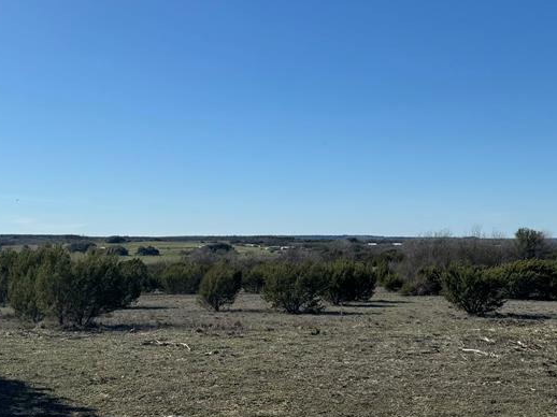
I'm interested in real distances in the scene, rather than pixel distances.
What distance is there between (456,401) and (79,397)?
5111 mm

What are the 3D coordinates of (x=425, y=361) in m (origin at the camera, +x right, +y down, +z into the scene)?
(2.65, 2.77, 11.13)

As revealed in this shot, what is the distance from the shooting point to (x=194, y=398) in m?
8.43

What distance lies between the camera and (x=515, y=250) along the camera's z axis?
4676 centimetres

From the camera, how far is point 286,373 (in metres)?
10.1

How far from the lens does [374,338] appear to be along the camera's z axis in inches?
571

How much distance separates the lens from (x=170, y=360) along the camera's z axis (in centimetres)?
1135

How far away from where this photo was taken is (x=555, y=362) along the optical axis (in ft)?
35.4

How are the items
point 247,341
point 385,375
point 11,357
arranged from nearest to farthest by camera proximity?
point 385,375, point 11,357, point 247,341

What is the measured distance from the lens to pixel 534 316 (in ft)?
65.6

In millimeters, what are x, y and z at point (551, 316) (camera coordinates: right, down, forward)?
(8776, 3505, 19823)

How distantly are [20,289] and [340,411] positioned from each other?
1244 centimetres

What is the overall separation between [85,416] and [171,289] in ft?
82.7

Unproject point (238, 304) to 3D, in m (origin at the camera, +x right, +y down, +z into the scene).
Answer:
(-1.63, 3.95, 25.40)

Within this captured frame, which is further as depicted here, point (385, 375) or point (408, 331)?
point (408, 331)

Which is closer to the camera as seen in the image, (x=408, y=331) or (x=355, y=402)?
(x=355, y=402)

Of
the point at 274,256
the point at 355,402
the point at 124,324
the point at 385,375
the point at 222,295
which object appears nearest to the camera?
the point at 355,402

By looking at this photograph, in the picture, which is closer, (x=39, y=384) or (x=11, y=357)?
(x=39, y=384)

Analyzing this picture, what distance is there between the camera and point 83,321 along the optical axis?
58.5 ft

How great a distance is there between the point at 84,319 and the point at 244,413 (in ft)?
37.6

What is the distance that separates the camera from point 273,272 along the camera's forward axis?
78.8 feet

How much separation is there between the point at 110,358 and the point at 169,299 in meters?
18.2

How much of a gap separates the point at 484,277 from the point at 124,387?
14795mm
